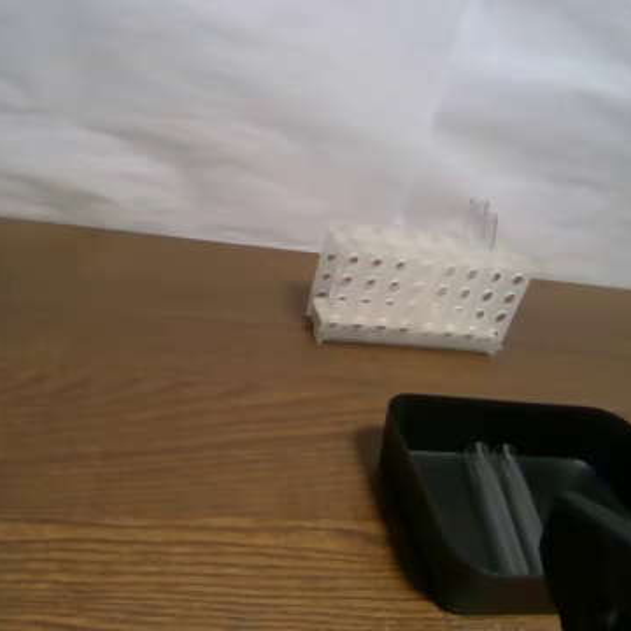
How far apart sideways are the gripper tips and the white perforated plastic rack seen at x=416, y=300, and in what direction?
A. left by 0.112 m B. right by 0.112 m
B. right by 0.112 m

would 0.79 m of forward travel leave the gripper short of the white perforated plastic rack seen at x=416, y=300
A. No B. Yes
A. No

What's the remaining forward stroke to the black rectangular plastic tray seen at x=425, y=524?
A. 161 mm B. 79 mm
A. 161 mm

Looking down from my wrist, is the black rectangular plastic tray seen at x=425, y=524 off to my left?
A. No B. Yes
A. No

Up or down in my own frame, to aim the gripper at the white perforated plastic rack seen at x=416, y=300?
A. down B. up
A. down

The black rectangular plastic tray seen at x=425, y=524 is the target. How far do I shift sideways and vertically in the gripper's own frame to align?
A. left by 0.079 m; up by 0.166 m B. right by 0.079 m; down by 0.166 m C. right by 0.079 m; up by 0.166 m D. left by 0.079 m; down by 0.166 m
B. right by 0.079 m; down by 0.166 m

